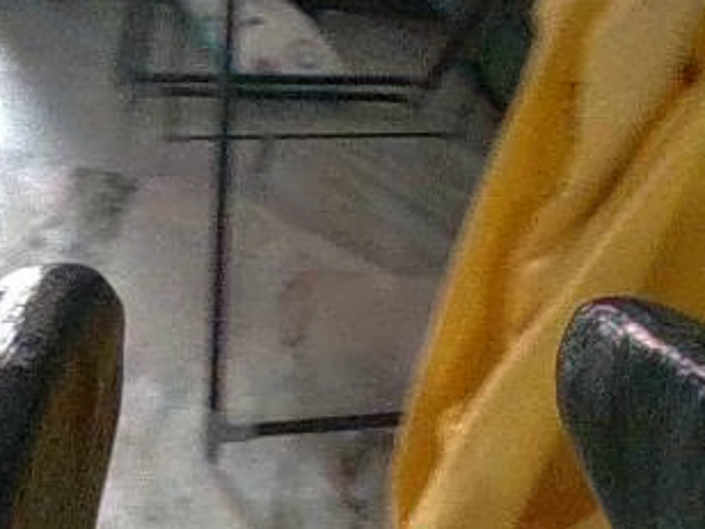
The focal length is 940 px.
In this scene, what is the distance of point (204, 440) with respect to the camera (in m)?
1.03

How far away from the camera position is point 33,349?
78 mm

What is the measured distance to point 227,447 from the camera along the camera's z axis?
103.7cm

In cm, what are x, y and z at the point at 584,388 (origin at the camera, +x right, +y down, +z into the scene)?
(2.5, 1.3, 10.1)

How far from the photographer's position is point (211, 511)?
3.169 ft

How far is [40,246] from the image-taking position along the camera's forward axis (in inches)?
48.63

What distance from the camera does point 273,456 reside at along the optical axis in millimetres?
1040

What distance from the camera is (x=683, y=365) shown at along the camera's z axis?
3.24 inches

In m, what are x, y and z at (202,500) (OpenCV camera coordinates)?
(-0.158, 0.249, 0.976)

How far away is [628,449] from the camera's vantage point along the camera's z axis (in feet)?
0.30

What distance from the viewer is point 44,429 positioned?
0.07 metres

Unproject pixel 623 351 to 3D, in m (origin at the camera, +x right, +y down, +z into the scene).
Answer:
(0.027, 0.009, 0.093)
